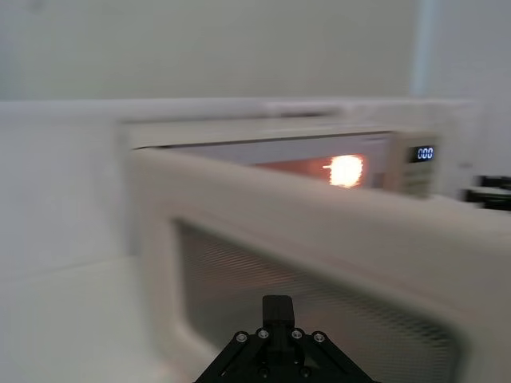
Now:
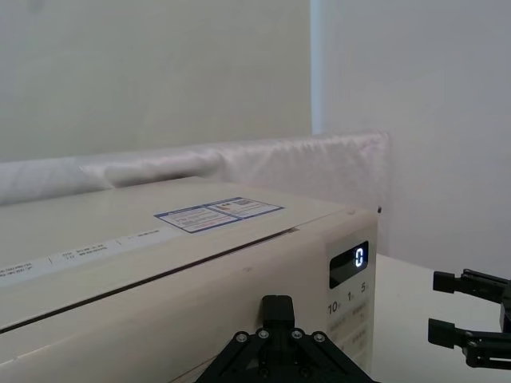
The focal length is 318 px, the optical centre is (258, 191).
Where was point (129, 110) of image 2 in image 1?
[280, 70]
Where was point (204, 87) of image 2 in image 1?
[329, 55]
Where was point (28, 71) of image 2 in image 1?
[231, 44]
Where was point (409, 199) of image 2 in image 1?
[496, 158]
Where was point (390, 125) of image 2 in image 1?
[488, 91]
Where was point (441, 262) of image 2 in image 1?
out of view
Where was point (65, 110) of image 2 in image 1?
[246, 69]
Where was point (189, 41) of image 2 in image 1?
[323, 20]
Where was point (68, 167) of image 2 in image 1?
[257, 103]
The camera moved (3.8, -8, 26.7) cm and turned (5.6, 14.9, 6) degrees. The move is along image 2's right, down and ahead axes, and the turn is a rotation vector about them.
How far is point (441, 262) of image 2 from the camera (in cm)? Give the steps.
Match in image 1: out of view, so can't triangulate
Depth ≈ 83.0 cm
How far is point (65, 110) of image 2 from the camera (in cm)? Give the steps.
Match in image 1: (246, 69)
Lens distortion: small
Without the rotation = (246, 69) rotated by (-5.6, -14.9, -6) degrees = (151, 105)
Disparity in x = 151 − 65 = 86 px
Pixels from centre = 151 − 258 = -107 px
Depth = (focal length × move right − pixels from centre × move ahead) / disparity = (318 × 3.8 − (-107) × 26.7) / 86 = (1208.4 − (-2856.9)) / 86 = 4065.3 / 86 = 47.3 cm
